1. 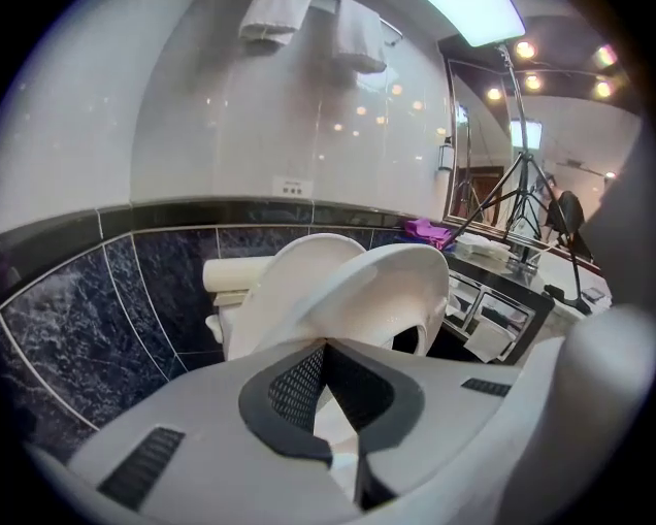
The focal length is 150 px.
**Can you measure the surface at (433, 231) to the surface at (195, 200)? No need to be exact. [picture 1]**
75 centimetres.

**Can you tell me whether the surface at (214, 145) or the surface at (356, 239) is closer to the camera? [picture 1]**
The surface at (214, 145).

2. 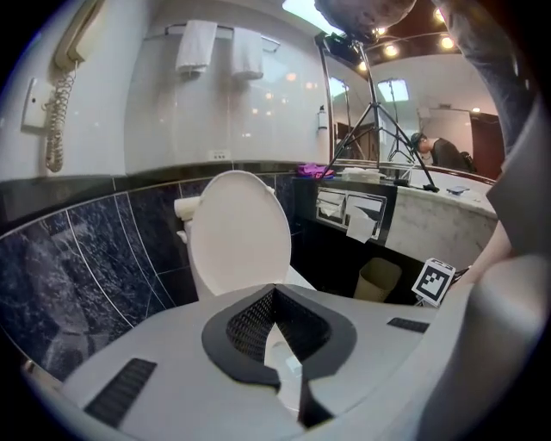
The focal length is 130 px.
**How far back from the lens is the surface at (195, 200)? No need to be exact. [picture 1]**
27 centimetres.

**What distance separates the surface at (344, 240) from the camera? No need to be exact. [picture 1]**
25 centimetres.

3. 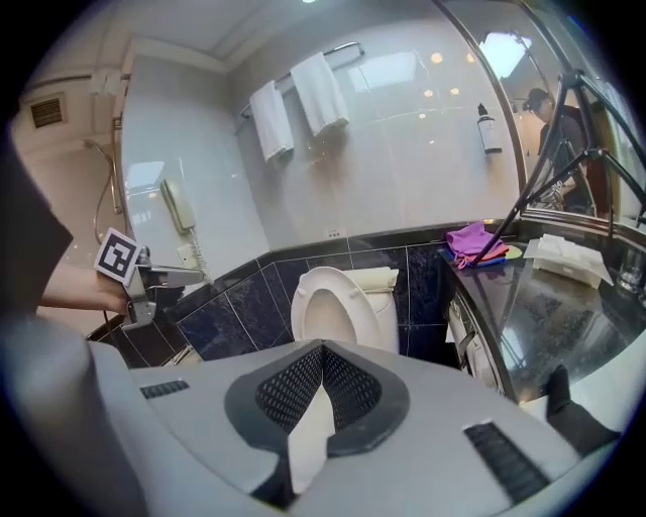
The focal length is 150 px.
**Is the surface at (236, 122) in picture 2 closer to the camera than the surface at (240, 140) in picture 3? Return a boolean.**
True

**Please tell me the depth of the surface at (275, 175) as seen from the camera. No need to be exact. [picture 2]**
68 centimetres.

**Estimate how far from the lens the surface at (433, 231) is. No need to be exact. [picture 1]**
53 centimetres.

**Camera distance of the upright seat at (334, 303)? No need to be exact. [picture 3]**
53 centimetres.

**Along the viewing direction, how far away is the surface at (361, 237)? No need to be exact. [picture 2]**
46 centimetres.

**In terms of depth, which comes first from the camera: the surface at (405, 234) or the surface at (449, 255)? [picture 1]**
The surface at (449, 255).

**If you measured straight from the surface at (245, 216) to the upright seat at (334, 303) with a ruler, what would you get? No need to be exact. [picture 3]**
60 centimetres.

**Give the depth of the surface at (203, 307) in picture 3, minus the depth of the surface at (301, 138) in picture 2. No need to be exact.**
-21 centimetres.

